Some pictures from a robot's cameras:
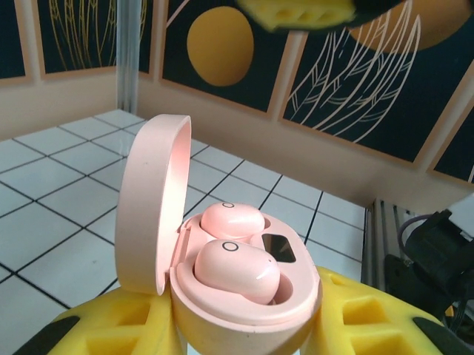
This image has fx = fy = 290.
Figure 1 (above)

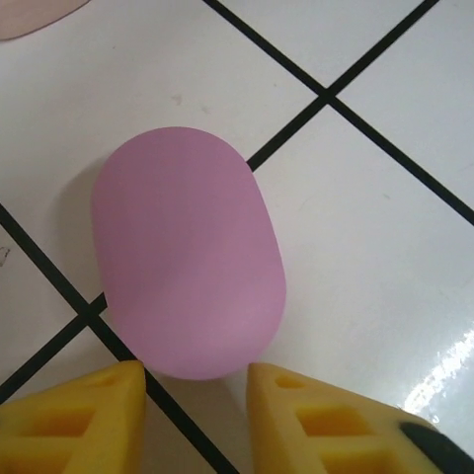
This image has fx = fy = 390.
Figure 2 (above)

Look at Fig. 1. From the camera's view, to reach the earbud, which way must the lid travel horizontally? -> right
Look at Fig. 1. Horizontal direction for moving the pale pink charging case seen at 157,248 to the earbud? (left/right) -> right
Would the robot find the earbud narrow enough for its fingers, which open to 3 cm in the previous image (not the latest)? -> yes
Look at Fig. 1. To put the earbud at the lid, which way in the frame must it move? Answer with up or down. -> up
